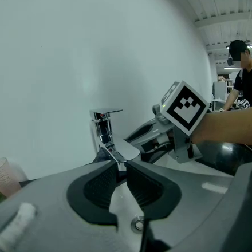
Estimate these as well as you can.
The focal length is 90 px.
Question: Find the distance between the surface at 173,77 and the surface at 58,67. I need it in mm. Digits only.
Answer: 595

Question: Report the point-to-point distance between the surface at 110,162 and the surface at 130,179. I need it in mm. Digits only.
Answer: 35

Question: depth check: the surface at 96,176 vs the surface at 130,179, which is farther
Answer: surface at 130,179

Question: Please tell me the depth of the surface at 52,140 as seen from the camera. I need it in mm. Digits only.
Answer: 189

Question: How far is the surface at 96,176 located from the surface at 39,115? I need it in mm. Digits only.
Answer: 223

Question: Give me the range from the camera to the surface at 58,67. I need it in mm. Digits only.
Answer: 160

